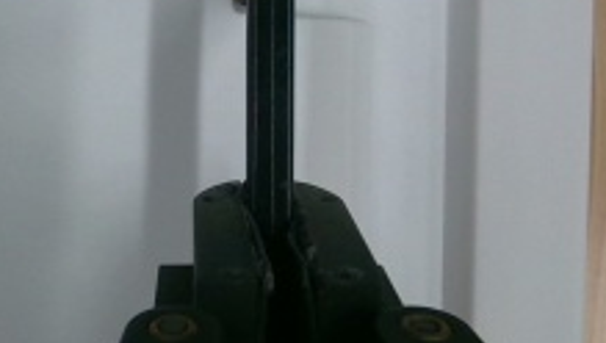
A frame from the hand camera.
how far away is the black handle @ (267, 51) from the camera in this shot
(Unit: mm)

It's about 96 millimeters away.

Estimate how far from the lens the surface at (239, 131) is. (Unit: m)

Close to 0.278 meters.

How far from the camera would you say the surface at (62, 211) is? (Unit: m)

Roughly 0.252 meters from the viewpoint.

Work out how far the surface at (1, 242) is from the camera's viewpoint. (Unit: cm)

The depth is 24.4 centimeters.

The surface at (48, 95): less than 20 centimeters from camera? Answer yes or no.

No

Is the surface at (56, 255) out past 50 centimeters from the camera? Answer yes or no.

No

